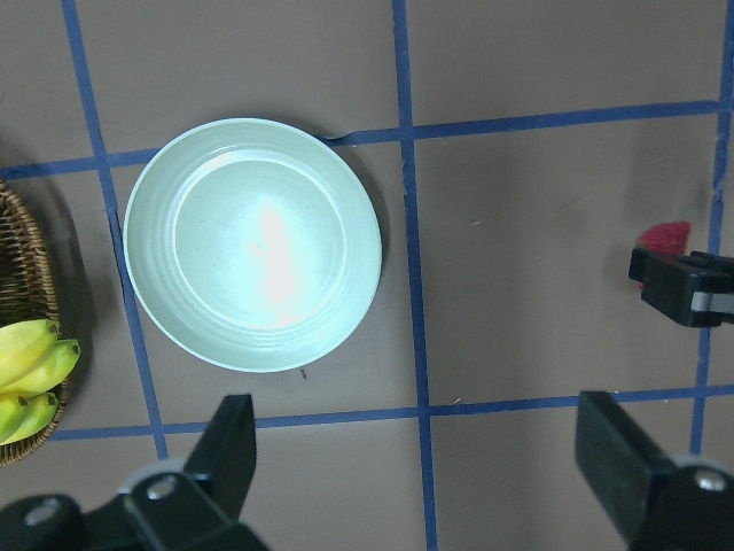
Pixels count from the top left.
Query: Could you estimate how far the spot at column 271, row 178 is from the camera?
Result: It's 41.1 centimetres away.
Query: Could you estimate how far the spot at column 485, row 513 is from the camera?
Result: It's 49.6 centimetres away.
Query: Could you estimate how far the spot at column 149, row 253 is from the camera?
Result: It's 41.9 centimetres away.
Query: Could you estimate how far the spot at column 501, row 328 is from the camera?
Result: It's 44.7 centimetres away.
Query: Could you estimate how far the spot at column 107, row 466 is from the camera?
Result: It's 48.9 centimetres away.
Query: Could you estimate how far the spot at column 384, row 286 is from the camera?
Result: It's 43.8 centimetres away.
